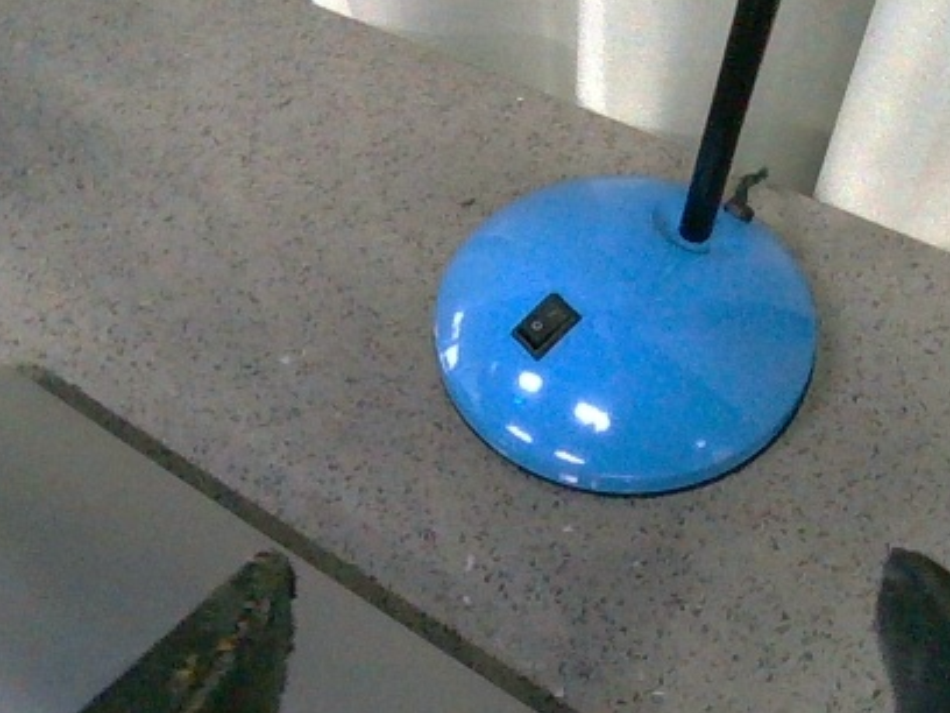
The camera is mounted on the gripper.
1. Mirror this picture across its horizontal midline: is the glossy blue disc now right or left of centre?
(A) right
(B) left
A
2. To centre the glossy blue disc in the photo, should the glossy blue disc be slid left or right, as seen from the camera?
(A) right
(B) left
B
